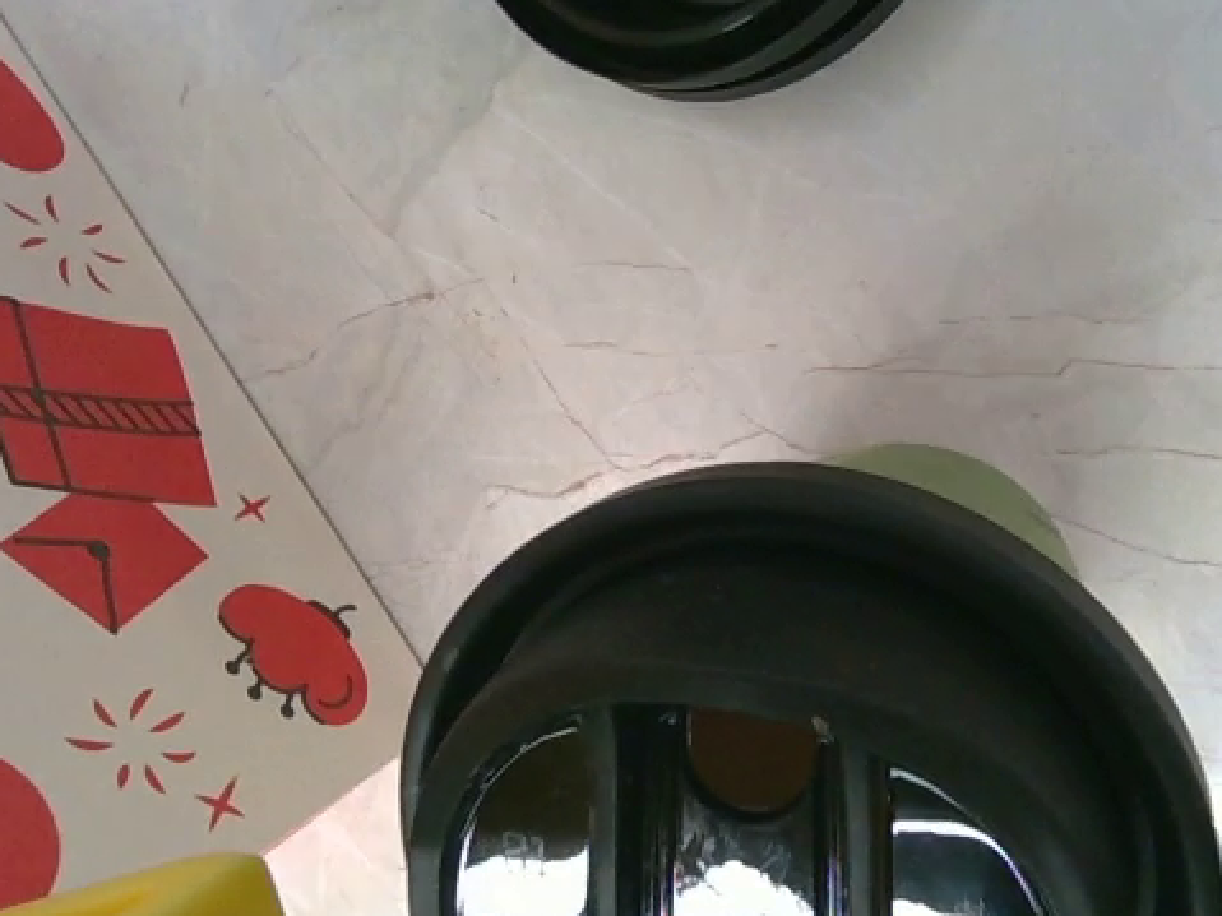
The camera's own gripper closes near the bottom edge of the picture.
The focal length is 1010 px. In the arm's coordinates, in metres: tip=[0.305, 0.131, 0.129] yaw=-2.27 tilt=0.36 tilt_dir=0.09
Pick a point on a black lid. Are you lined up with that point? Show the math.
Black lid: at (812, 843)
Where the gripper would land: (799, 859)
Error right in the picture ~ 0.002 m
Error up in the picture ~ 0.002 m
Picture right, in the arm's axes = (cos(yaw), sin(yaw)) = (cos(-2.27), sin(-2.27)) = (-0.644, -0.765)
Picture up, in the arm's axes = (-sin(yaw), cos(yaw)) = (0.765, -0.644)
Move = error right * picture right + error up * picture up = 0.002 * (-0.644, -0.765) + 0.002 * (0.765, -0.644) = (0.000, -0.003) m
Target = tip + move = (0.305, 0.131) + (0.000, -0.003) = (0.305, 0.128) m
Length of the move = sqrt(0.000**2 + (-0.003)**2) = 0.003 m
Lined up (within 0.02 m)? 0.003 < 0.02, so yes
